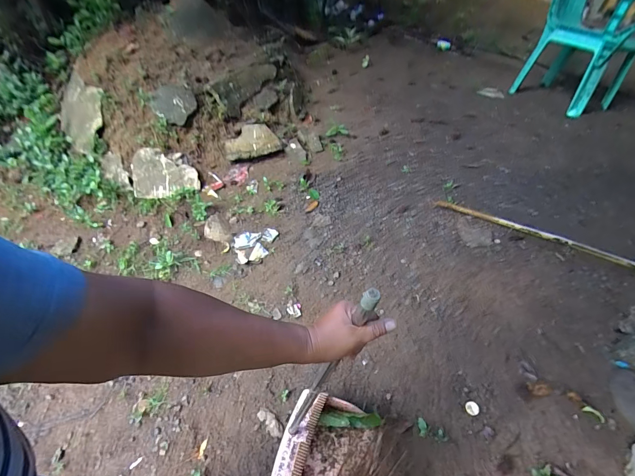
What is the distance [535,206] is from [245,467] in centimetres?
150.4

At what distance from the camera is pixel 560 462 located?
0.924 m

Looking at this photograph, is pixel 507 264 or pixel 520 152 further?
pixel 520 152

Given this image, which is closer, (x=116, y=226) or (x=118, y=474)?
(x=118, y=474)

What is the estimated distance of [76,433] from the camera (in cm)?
109.2

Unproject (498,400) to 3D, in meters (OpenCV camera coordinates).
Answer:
(0.551, 0.495, 1.033)

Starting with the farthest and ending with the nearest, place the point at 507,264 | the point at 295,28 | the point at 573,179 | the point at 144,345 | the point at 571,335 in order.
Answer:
1. the point at 295,28
2. the point at 573,179
3. the point at 507,264
4. the point at 571,335
5. the point at 144,345

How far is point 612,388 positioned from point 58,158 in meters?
2.686

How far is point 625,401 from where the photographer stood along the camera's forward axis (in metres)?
1.012

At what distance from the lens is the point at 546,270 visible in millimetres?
1357

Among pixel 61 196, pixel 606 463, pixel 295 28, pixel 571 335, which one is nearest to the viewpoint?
pixel 606 463

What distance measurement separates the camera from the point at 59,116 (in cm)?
209.8

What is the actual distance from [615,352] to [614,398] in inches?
5.92

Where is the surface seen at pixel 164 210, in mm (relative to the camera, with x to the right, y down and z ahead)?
(-765, -138, 1700)

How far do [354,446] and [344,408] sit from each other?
10.2 centimetres

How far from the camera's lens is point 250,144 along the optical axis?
1824mm

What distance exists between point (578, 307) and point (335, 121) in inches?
61.04

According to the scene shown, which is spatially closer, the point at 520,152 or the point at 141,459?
the point at 141,459

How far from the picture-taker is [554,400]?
1028mm

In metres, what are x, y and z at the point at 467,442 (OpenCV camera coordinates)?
(0.423, 0.577, 0.959)

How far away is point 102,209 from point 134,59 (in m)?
0.930

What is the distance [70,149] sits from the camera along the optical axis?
1.917 metres

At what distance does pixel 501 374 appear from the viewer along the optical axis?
108.3 centimetres
